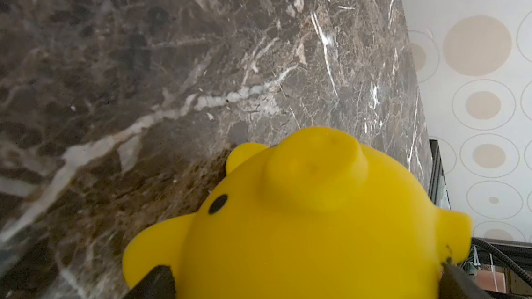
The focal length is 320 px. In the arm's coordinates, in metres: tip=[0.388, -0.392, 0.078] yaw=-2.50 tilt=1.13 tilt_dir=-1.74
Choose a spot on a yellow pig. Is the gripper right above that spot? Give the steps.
Yellow pig: at (322, 251)
Spot straight below the gripper: (305, 281)
Offset right in the image ≈ -0.012 m, ignoring height (the point only appears right of the landing spot because of the viewpoint)
Offset up in the image ≈ 0.011 m
Image right, in the arm's axes = (cos(yaw), sin(yaw)) = (cos(-2.50), sin(-2.50)) = (-0.801, -0.598)
Image up, in the arm's axes = (-sin(yaw), cos(yaw)) = (0.598, -0.801)
Move = offset right × image right + offset up × image up = -0.012 × (-0.801, -0.598) + 0.011 × (0.598, -0.801) = (0.016, -0.002) m
Goal = tip + move = (0.388, -0.392) + (0.016, -0.002) = (0.404, -0.394) m
Length of the move = √(0.016² + (-0.002)²) = 0.016 m
Lined up (within 0.02 m)? 0.016 < 0.02, so yes
